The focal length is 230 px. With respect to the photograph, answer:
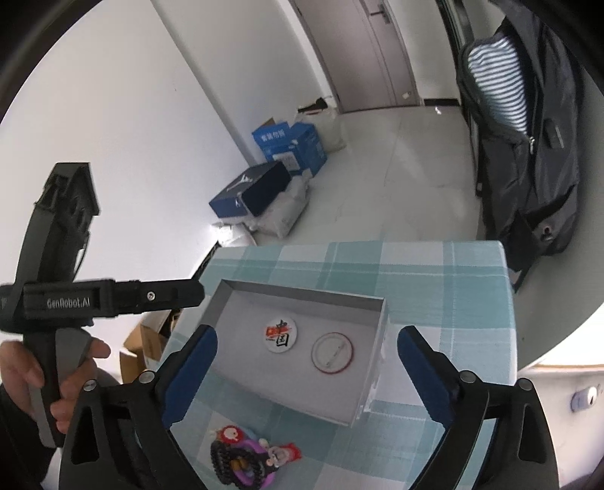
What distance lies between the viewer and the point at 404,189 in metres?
0.981

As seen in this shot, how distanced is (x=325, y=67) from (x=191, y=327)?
8.014 feet

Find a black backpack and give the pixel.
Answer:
[529,143]

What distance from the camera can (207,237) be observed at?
1087 mm

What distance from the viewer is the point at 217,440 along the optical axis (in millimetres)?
181

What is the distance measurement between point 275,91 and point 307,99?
1.456 feet

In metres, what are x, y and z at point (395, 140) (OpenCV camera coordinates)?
(0.572, -0.799, 1.309)

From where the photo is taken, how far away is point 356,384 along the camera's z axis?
0.612 ft

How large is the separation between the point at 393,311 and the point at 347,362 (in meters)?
0.068

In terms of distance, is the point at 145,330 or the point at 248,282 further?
the point at 145,330

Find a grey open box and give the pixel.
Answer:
[302, 292]

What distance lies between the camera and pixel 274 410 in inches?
7.78

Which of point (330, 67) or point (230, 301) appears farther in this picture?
point (330, 67)

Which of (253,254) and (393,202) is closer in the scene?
(253,254)

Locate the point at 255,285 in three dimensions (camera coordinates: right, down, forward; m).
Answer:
(-0.055, 0.025, 0.234)

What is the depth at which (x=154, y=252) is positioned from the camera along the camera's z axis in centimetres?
86.2

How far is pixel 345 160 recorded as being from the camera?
1.332 meters

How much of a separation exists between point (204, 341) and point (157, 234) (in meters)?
1.001

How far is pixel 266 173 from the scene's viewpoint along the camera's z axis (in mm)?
1011
